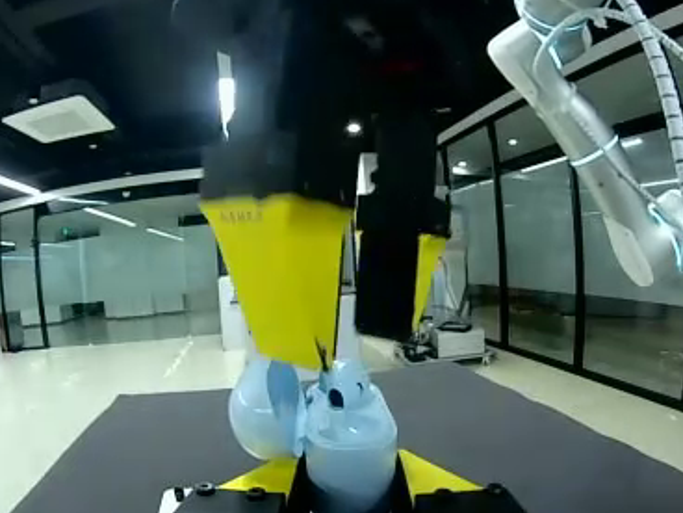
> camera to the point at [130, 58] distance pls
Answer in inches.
104.9
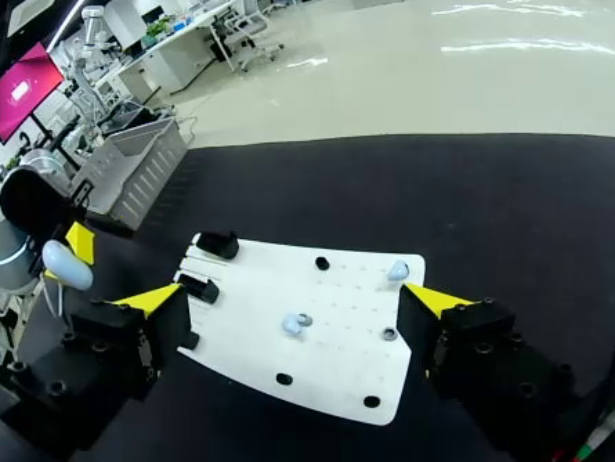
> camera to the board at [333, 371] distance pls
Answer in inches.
9.3
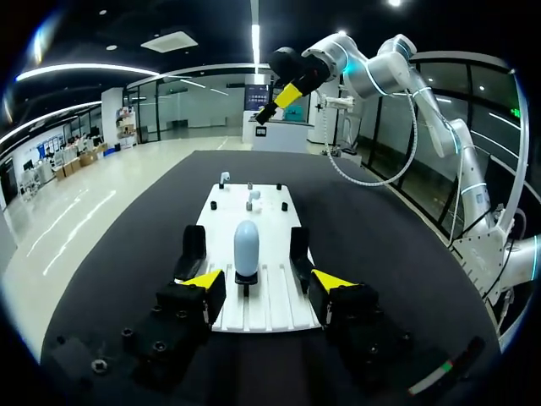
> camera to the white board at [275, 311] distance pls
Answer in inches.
5.7
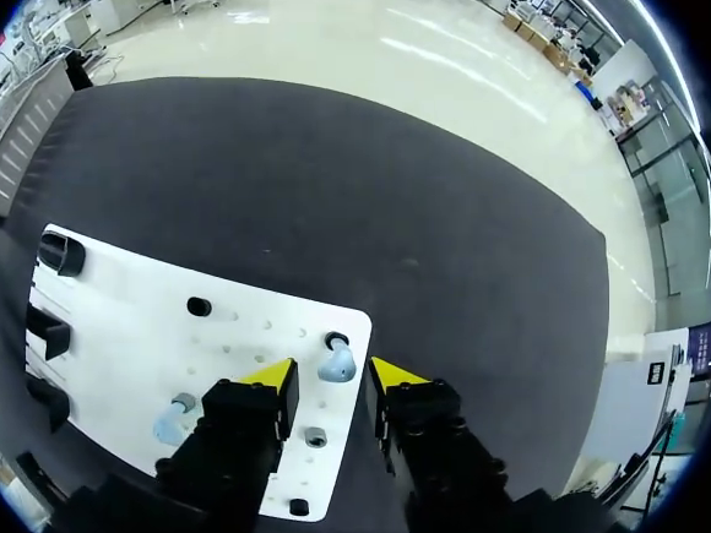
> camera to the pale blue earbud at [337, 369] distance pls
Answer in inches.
4.3
